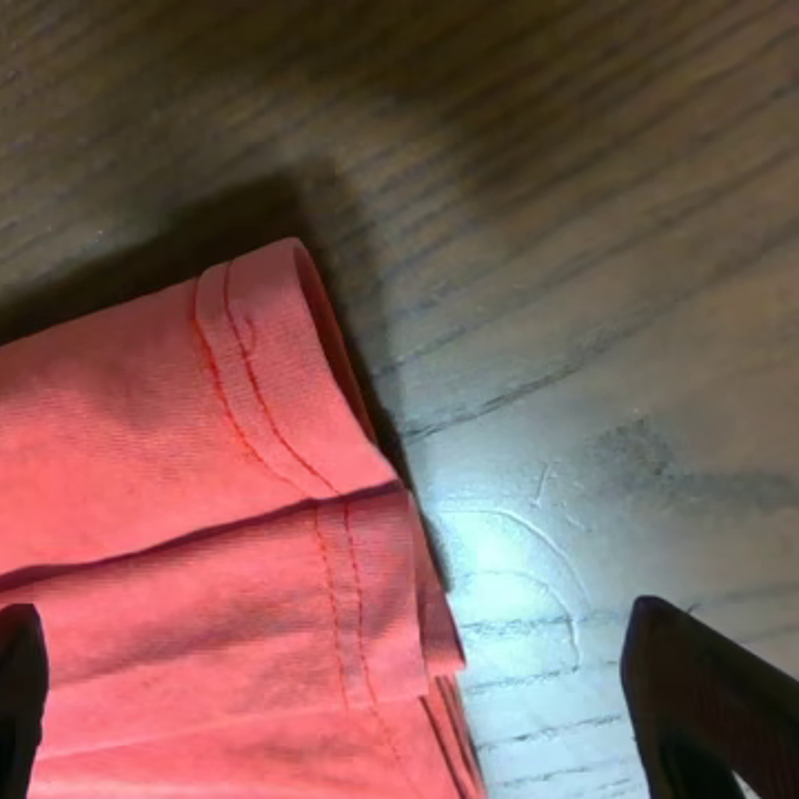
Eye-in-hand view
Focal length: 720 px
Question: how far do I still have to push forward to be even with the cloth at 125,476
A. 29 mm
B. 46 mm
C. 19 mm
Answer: B.

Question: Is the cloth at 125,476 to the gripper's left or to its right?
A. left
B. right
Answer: A.

